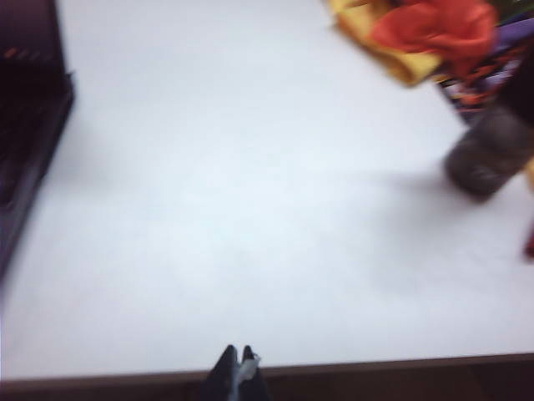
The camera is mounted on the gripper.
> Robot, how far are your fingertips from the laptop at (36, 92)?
around 0.351 m
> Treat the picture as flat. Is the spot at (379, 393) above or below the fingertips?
below
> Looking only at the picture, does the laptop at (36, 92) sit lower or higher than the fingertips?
higher
